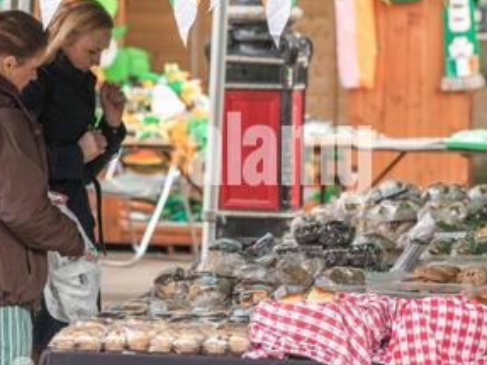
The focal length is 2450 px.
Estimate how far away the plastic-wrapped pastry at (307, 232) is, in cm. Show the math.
Edge pixels: (291, 231), (321, 231)
Physical size ~ 12.5 cm
Size in the image = 321 - 291 = 30 px
Depth = focal length * physical size / size in the image = 2450 * 12.5 / 30 = 1020.8 cm
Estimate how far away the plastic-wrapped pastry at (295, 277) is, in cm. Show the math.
Edge pixels: (278, 275), (313, 275)
Physical size ~ 12.8 cm
Size in the image = 313 - 278 = 35 px
Depth = focal length * physical size / size in the image = 2450 * 12.8 / 35 = 896.0 cm
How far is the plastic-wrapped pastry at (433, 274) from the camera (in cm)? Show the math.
Edge pixels: (413, 272), (459, 273)
Physical size ~ 16.3 cm
Size in the image = sqrt((459 - 413)**2 + (273 - 272)**2) = 46 px
Depth = focal length * physical size / size in the image = 2450 * 16.3 / 46 = 868.2 cm
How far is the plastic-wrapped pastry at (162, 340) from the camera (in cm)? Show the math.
Edge pixels: (149, 342), (173, 342)
Physical size ~ 7.4 cm
Size in the image = 173 - 149 = 24 px
Depth = focal length * physical size / size in the image = 2450 * 7.4 / 24 = 755.4 cm
